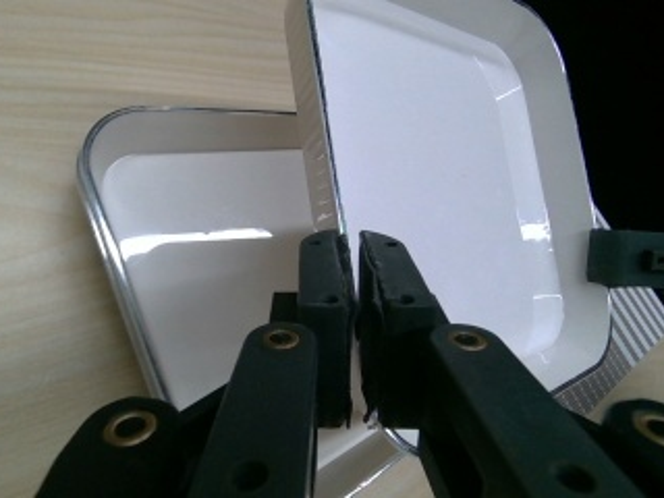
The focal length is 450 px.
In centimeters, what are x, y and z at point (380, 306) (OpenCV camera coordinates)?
(0.9, 1.0, 8.2)

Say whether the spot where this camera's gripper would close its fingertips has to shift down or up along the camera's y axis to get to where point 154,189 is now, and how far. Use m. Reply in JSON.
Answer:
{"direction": "up", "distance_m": 0.030}

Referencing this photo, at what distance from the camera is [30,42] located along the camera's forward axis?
0.589ft

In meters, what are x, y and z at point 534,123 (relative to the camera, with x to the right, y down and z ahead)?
(0.099, -0.062, 0.226)

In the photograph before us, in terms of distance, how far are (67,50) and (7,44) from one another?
0.02m

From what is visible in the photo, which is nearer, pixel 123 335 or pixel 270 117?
pixel 123 335

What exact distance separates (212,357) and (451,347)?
0.358 ft

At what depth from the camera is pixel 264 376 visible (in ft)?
0.20

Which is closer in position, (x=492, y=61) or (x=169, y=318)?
(x=169, y=318)

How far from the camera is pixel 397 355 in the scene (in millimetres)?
78

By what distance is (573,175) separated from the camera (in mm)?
212

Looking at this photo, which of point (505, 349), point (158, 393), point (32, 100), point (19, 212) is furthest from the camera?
point (32, 100)

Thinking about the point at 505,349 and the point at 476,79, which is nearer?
the point at 505,349

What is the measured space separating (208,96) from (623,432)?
0.22m

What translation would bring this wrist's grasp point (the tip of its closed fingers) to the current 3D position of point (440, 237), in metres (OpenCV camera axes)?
(0.038, -0.011, 0.066)

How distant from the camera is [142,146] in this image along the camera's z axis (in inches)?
6.92

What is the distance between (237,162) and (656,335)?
1.336ft

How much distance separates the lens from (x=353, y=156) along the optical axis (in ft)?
0.53

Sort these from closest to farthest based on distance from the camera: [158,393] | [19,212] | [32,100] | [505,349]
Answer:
[505,349], [158,393], [19,212], [32,100]

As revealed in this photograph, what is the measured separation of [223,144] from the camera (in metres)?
0.20

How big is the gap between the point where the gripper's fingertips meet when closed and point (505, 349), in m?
0.05

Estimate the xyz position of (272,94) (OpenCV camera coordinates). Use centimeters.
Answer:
(-3.5, -9.1, 26.3)

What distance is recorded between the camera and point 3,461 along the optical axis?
0.369ft

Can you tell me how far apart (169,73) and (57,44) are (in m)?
0.05

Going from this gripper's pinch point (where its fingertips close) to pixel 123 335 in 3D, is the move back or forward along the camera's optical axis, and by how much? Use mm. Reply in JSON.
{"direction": "forward", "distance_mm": 33}

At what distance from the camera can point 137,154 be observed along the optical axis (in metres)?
0.18

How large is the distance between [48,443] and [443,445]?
11.0 centimetres
